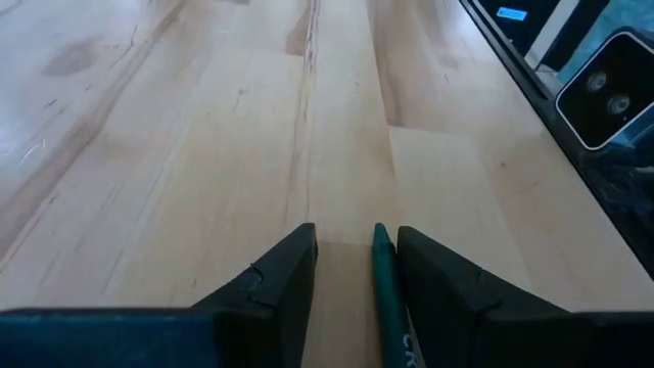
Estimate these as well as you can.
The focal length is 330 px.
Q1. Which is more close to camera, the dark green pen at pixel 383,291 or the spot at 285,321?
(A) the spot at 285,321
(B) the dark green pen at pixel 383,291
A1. (A)

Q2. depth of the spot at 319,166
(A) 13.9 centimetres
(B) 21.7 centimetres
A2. (A)

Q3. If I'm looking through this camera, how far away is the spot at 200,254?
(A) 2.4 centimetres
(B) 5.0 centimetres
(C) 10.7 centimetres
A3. (C)

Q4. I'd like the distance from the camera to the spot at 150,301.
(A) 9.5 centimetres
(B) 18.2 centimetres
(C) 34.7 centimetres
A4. (A)

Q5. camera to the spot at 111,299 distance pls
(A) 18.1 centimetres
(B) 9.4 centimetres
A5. (B)

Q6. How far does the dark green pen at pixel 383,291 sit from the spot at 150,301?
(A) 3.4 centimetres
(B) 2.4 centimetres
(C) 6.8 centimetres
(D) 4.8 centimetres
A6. (C)

